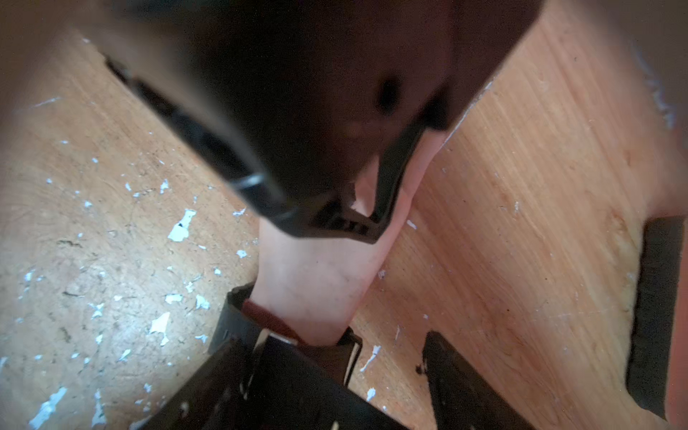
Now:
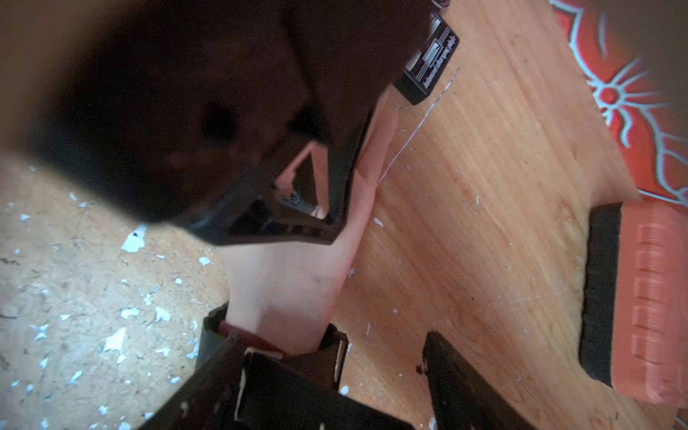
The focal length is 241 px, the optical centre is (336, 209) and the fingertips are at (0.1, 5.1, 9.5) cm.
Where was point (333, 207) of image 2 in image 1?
[380, 206]
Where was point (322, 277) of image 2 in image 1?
[351, 277]
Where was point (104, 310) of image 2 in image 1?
[151, 294]
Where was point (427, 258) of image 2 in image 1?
[460, 264]
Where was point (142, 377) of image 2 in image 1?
[182, 360]
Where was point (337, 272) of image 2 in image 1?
[366, 272]
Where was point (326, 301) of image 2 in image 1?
[351, 301]
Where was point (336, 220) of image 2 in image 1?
[382, 219]
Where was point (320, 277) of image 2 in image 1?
[349, 276]
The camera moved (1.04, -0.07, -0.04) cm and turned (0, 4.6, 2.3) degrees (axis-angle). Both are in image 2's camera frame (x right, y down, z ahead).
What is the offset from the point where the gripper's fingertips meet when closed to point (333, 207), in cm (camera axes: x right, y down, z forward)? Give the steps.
In image 1: (380, 206)
Lens distortion: small
Without the rotation = (380, 206) rotated by (0, -4.6, -2.3) degrees = (360, 205)
Shift in x = 360 - 333 = 27 px
Pixels from centre = 360 - 336 = 24 px
Depth = (focal length * move right - pixels from centre * move ahead) / shift = (241 * 1.04 - 24 * (-0.04)) / 27 = (250.64 - (-0.96)) / 27 = 251.6 / 27 = 9.3 cm
Right of the camera = (x - centre x) * depth / focal length = (333 - 336) * 9.3 / 241 = -0.1 cm
Down from the camera = (y - centre y) * depth / focal length = (207 - 209) * 9.3 / 241 = -0.1 cm
From the fingertips = (right, down, depth) - fingertips = (-0.1, -0.1, 9.3) - (0.1, 5.1, 9.5) = (-0.2, -5.2, -0.2) cm
Would closing now pinch that exact spot? no
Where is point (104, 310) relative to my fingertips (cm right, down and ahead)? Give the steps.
In image 1: (151, 294)
Lens distortion: small
Without the rotation = (151, 294) rotated by (0, -4.6, -2.3) degrees = (122, 308)
Shift in x = 122 - 104 = 18 px
Pixels from centre = 122 - 336 = -214 px
Depth = (focal length * move right - pixels from centre * move ahead) / shift = (241 * 1.04 - (-214) * (-0.04)) / 18 = (250.64 - 8.56) / 18 = 242.08 / 18 = 13.4 cm
Right of the camera: about -12.9 cm
Down from the camera: about 5.3 cm
From the fingertips = (right, down, depth) - fingertips = (-12.9, 5.3, 13.4) - (0.1, 5.1, 9.5) = (-13.0, 0.2, 3.9) cm
Would closing now pinch that exact spot? no
